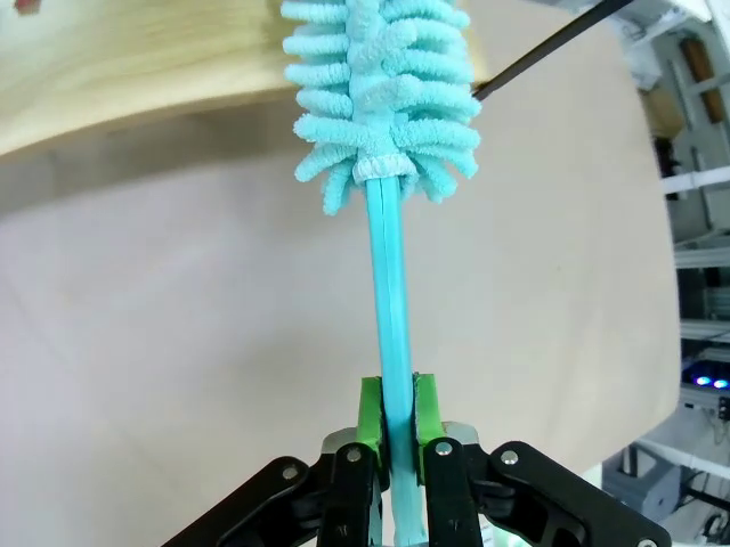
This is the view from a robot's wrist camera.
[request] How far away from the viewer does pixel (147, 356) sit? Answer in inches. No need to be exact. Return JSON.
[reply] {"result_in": 12}
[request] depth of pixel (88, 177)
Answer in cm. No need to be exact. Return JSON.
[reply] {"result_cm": 28}
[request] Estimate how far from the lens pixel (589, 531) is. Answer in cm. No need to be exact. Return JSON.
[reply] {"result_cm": 7}
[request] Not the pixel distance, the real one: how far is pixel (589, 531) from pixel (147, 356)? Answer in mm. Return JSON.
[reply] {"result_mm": 326}
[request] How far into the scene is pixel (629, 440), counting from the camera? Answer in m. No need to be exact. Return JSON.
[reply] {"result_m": 0.47}
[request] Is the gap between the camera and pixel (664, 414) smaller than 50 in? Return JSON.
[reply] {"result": true}
